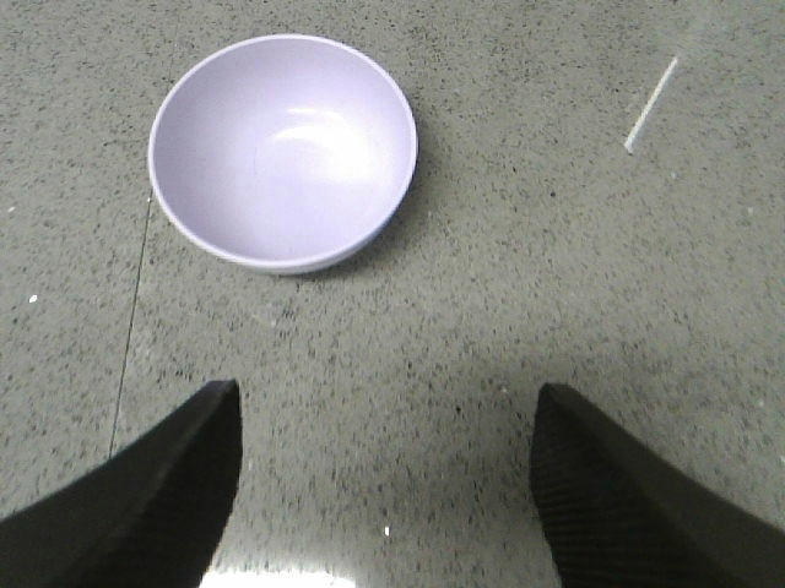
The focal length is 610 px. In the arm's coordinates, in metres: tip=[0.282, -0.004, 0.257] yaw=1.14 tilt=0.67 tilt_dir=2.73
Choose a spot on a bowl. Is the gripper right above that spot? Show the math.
Bowl: pixel (282, 153)
Spot straight below the gripper: (388, 451)
Offset right in the picture ≈ -0.063 m
Offset up in the picture ≈ 0.166 m
Picture right, in the arm's axes = (cos(yaw), sin(yaw)) = (cos(1.14), sin(1.14)) = (0.418, 0.909)
Picture up, in the arm's axes = (-sin(yaw), cos(yaw)) = (-0.909, 0.418)
Move = offset right · picture right + offset up · picture up = -0.063 · (0.418, 0.909) + 0.166 · (-0.909, 0.418) = (-0.177, 0.012) m
New position = tip + move = (0.282, -0.004) + (-0.177, 0.012) = (0.105, 0.008) m
Length of the move = √((-0.177)² + 0.012²) = 0.177 m
Lined up (within 0.02 m)? 0.177 ≥ 0.02, so no
